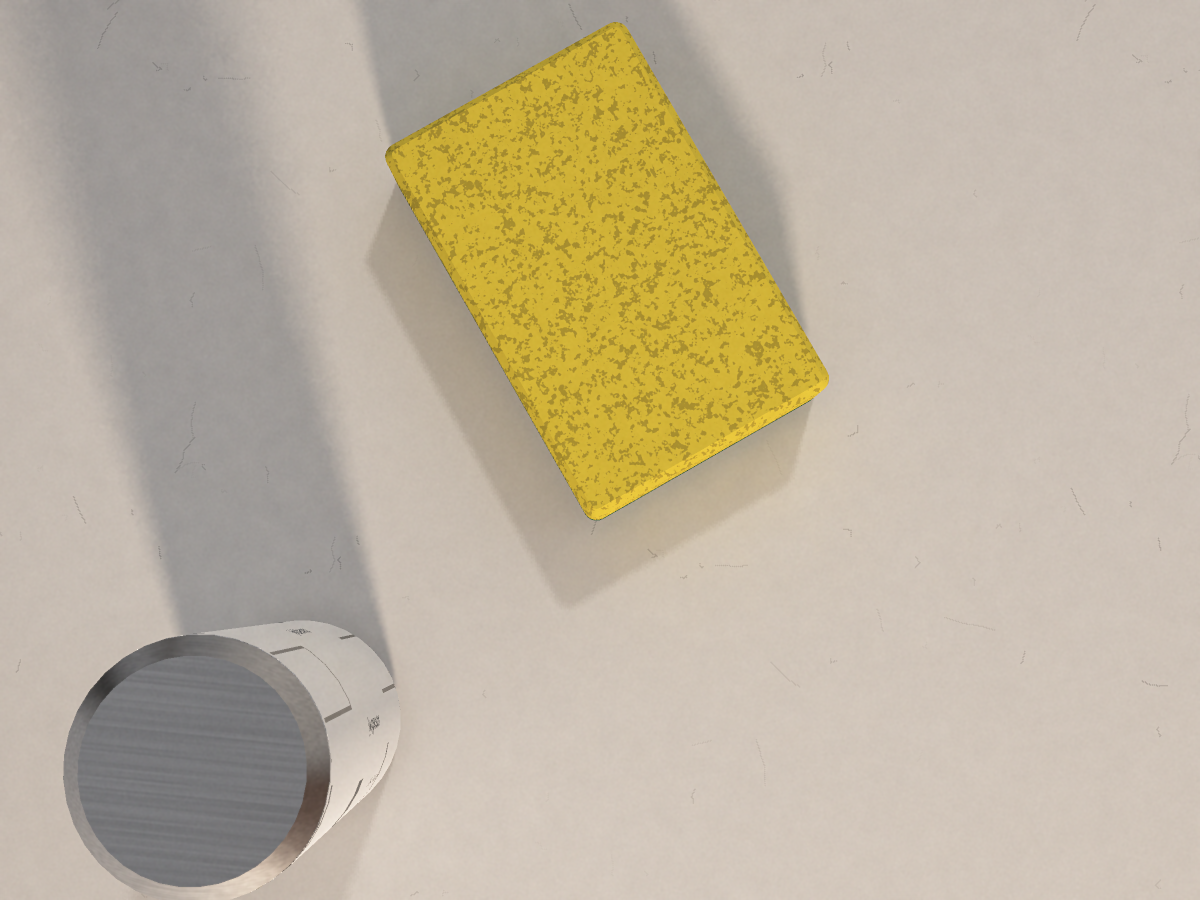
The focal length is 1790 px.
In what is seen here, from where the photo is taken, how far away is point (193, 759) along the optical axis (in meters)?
0.350

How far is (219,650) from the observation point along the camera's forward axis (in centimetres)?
35.3

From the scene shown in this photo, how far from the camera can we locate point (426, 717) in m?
0.483

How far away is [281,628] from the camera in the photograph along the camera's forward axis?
1.376 ft

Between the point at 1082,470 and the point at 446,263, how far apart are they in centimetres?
18.2

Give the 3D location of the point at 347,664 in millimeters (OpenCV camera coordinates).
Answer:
(-60, 51, 424)

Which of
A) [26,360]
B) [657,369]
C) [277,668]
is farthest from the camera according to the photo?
[26,360]

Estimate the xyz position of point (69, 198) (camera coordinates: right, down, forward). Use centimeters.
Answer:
(-14.7, -7.0, 49.4)

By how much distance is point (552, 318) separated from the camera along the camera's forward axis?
0.460m

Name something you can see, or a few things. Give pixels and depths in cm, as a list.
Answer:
- can [227, 755]: 35.0 cm

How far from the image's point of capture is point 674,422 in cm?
45.8

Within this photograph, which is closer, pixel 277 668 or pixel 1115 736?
pixel 277 668

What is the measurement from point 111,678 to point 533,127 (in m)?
0.188

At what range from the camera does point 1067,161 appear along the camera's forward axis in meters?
0.495

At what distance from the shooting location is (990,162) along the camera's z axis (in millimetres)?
495

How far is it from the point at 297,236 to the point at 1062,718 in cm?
24.7

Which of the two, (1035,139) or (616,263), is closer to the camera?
(616,263)

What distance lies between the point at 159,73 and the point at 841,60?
0.190 meters
